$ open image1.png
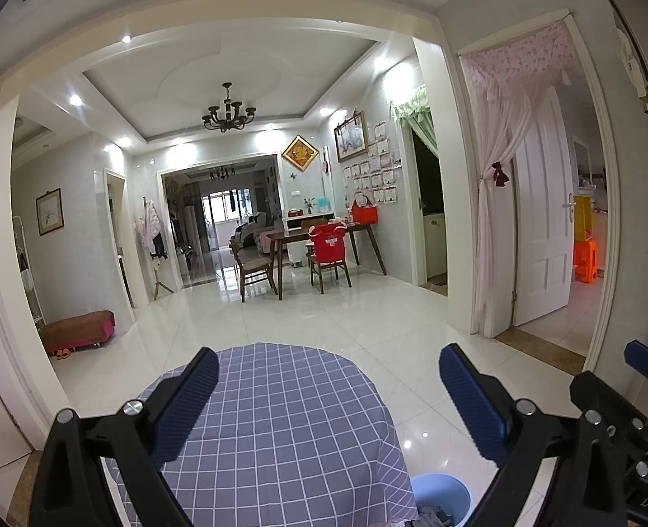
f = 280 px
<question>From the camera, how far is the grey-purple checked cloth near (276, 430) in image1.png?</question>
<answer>approx. 0.41 metres</answer>
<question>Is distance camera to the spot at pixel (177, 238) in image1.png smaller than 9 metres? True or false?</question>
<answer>true</answer>
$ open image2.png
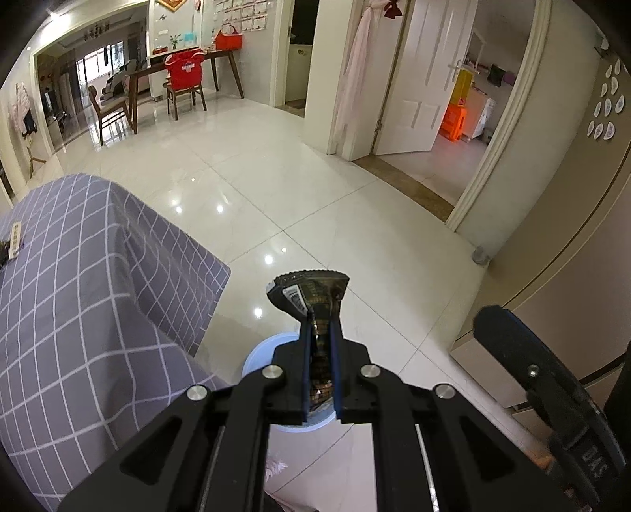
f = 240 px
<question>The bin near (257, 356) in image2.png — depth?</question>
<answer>approx. 0.52 metres</answer>
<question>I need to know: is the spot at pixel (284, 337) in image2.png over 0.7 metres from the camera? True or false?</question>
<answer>false</answer>
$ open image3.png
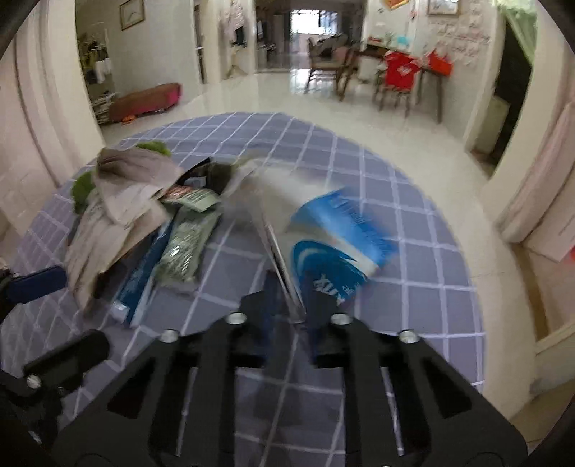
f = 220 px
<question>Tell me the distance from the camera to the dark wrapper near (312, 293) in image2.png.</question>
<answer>approx. 0.12 metres</answer>
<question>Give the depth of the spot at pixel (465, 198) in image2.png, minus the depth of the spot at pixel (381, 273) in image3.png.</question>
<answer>0.99 metres</answer>
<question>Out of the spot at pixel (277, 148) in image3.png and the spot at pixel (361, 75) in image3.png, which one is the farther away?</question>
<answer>the spot at pixel (361, 75) in image3.png</answer>
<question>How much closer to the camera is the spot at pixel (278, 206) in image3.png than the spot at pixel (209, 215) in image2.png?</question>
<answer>1.02 metres</answer>
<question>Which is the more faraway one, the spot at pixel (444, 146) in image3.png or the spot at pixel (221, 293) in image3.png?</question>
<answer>the spot at pixel (444, 146) in image3.png</answer>
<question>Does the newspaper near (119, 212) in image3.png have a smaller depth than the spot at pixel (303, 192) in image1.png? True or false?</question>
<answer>true</answer>
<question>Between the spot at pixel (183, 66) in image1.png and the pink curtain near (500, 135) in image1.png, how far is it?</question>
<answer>approx. 2.74 metres</answer>
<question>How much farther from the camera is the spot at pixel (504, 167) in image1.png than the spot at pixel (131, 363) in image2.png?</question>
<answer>1.32 metres</answer>
